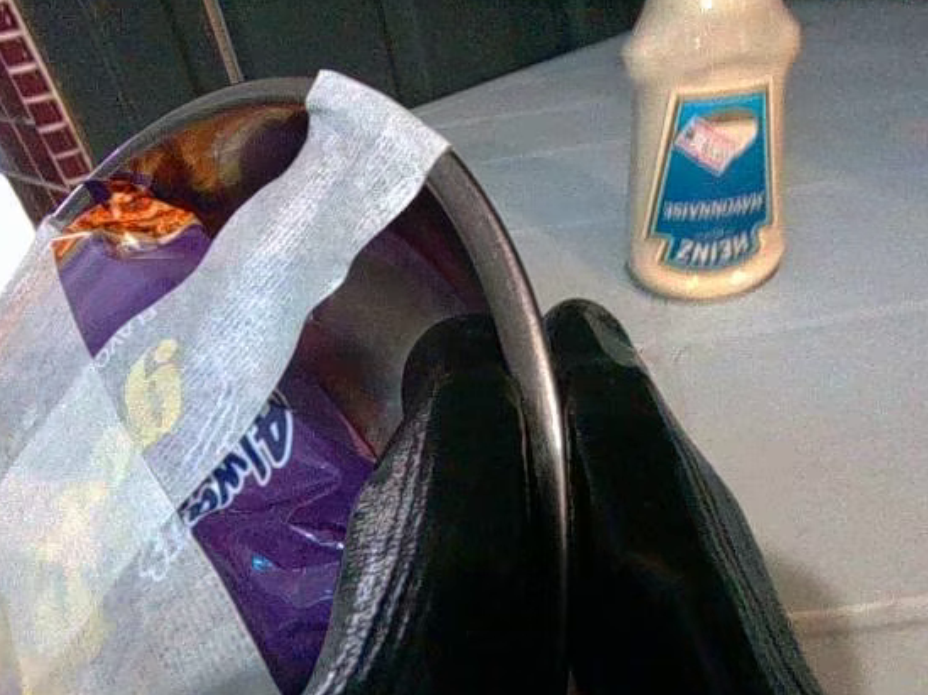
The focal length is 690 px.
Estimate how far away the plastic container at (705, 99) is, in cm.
23.2
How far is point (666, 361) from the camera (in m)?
0.24
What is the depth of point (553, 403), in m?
0.07
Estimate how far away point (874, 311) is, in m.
0.25
